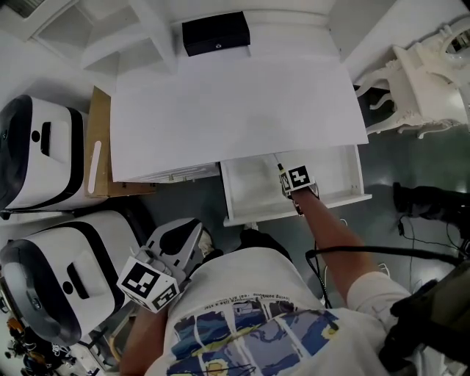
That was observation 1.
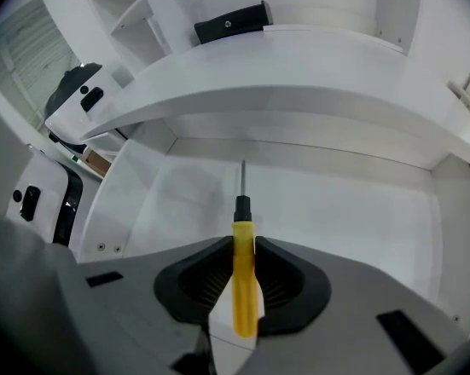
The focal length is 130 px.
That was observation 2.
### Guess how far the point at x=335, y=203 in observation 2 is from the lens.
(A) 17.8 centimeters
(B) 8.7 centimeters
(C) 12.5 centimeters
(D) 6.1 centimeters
C

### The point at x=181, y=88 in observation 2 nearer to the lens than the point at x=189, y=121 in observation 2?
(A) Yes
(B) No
A

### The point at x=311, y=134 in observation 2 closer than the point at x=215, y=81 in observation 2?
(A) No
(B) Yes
A

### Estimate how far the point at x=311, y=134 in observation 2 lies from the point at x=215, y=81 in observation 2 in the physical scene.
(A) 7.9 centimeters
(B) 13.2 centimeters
B

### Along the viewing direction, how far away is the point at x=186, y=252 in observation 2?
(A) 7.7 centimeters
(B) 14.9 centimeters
A

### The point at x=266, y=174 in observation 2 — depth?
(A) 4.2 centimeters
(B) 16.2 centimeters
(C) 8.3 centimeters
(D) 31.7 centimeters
B

